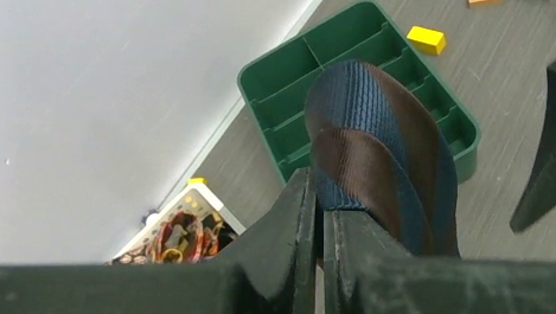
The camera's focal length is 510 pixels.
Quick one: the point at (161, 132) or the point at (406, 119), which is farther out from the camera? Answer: Farther: the point at (161, 132)
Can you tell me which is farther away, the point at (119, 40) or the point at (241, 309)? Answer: The point at (119, 40) is further away.
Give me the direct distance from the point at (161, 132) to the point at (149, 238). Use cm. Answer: It comes to 17.2 cm.
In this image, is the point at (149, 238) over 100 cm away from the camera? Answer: no
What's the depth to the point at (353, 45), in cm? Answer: 77.9 cm, roughly.
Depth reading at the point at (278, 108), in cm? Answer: Its depth is about 74.5 cm.
